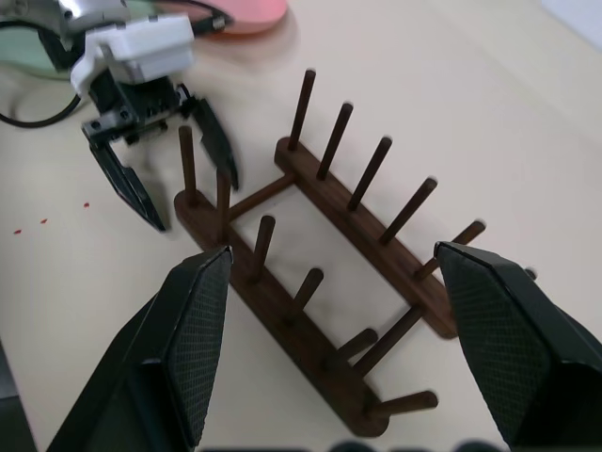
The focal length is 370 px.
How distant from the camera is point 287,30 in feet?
1.357

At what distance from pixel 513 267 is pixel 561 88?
527 millimetres

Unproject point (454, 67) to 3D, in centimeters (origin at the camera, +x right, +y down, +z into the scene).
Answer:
(19.0, -19.5, 44.9)

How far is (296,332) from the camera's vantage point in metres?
0.251

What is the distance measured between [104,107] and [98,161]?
36mm

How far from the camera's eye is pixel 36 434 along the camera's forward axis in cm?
20.4

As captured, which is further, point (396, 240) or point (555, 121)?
point (555, 121)

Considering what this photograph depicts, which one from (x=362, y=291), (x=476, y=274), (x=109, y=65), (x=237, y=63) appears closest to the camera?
(x=476, y=274)

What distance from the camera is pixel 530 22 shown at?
544 mm

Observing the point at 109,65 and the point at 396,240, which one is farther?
the point at 396,240

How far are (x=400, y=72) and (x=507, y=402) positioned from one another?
16.31 inches

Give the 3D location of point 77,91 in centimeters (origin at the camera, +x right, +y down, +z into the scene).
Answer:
(-14.5, -8.9, 24.1)

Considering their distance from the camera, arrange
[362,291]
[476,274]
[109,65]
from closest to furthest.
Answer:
[476,274]
[109,65]
[362,291]

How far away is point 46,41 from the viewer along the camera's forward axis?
0.820 ft

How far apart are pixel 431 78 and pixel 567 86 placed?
20.3cm

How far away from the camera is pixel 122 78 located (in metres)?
0.215

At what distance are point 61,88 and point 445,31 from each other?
453 mm

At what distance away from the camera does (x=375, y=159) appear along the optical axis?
287 mm

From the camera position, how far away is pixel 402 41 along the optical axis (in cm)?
45.3

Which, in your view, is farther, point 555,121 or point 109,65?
point 555,121

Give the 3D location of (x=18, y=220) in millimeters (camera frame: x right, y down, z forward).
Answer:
(-193, -5, 254)

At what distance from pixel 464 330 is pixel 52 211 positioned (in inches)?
10.90

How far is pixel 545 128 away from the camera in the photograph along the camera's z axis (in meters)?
0.427
